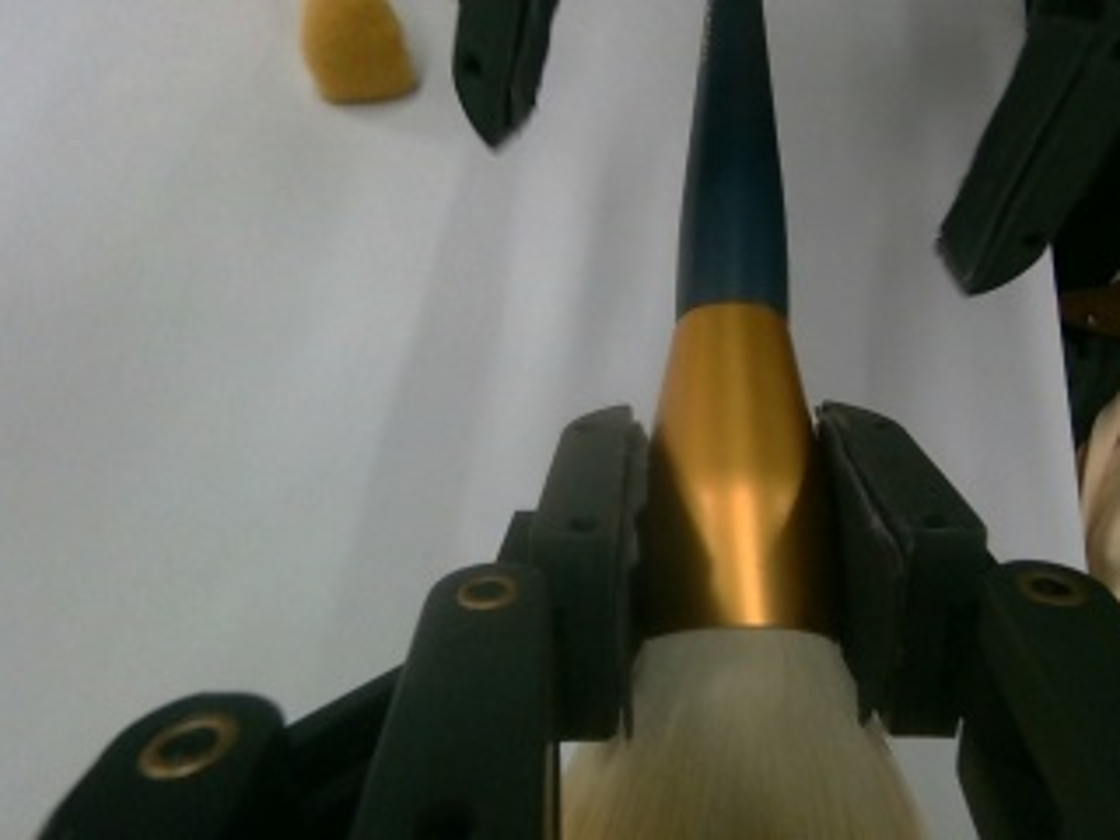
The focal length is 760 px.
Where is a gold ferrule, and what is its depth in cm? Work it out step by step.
Location: (733, 530)
Endpoints: (736, 306), (736, 624)
Size in pixels = 624 - 306 = 318 px
True size: about 3.6 cm
Depth = focal length * true size / size in pixels = 760 * 3.6 / 318 = 8.6 cm
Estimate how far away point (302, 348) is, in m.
0.18
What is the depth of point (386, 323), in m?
0.19
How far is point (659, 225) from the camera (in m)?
0.22
